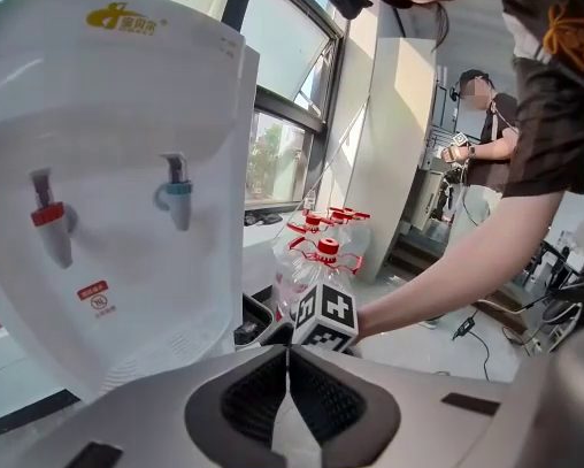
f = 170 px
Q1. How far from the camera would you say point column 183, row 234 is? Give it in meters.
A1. about 0.186 m

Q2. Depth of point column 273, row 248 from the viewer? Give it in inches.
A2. about 29.3 in

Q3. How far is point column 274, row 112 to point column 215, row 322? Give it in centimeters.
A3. about 110.0 cm

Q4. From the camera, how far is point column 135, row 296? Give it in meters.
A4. about 0.150 m

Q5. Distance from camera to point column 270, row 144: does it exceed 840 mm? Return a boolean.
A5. true

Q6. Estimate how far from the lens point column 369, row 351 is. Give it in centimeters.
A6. about 75.5 cm

